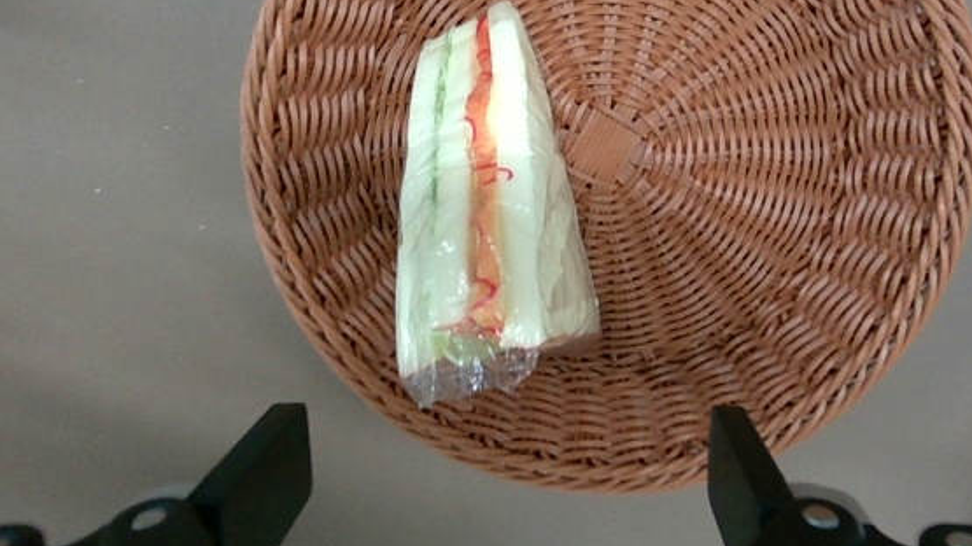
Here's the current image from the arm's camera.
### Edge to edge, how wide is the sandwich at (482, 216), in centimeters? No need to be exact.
6cm.

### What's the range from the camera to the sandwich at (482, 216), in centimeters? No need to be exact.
22cm.

